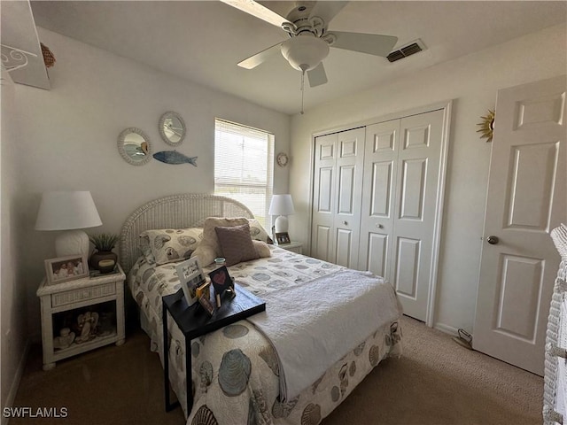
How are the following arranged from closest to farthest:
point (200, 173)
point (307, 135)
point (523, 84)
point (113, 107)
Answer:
1. point (523, 84)
2. point (113, 107)
3. point (200, 173)
4. point (307, 135)

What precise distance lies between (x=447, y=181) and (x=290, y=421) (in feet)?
7.51

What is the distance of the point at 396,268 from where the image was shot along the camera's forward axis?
2584mm

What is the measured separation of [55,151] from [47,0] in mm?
1035

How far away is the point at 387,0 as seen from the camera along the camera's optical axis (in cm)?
144

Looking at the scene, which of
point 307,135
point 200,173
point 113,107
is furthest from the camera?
point 307,135

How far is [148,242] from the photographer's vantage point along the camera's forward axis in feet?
7.17

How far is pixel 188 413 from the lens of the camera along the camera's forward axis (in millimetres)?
1160

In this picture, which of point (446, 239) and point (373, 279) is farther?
point (446, 239)

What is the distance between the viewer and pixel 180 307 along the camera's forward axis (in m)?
1.16

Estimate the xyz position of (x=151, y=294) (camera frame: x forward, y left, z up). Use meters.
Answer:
(1.67, 0.95, -0.59)

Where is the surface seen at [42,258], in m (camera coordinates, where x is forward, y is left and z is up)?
(1.91, 2.00, -0.38)

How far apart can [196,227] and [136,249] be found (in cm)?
59

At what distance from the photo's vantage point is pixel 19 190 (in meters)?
1.75

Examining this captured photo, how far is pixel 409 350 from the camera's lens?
1.97m

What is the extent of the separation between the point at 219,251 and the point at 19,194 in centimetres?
154

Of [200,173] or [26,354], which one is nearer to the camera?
[26,354]

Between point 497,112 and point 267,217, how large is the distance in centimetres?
272

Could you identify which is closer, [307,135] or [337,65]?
[337,65]

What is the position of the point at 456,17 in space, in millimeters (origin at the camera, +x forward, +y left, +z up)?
(1584, -1188, 1340)

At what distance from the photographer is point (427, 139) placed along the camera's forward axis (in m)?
2.31

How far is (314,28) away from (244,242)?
5.47 feet

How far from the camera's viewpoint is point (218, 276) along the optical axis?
123 cm
